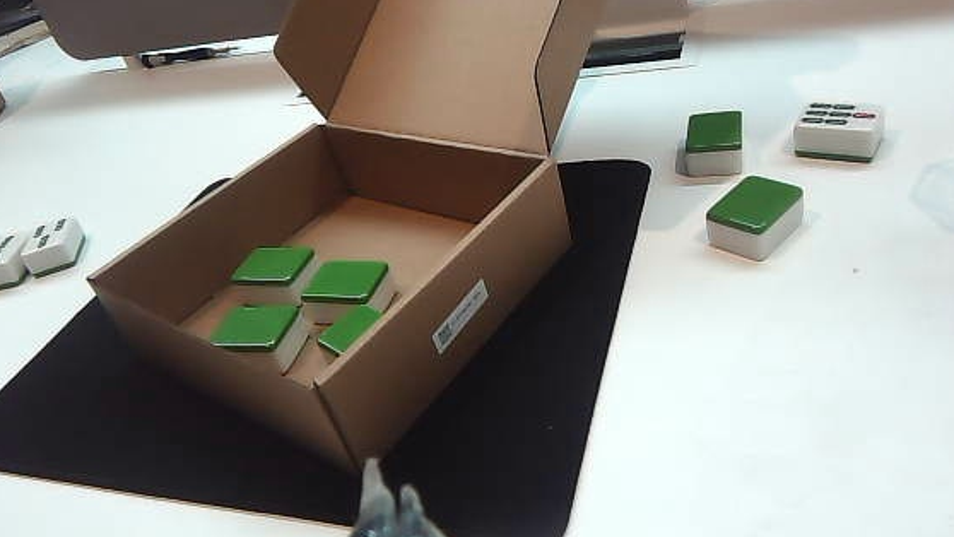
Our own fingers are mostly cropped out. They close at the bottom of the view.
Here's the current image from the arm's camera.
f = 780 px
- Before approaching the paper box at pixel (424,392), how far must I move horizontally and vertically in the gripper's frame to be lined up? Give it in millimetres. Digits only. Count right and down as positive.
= [-15, 190]
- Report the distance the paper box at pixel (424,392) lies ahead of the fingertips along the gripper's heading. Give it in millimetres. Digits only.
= 211
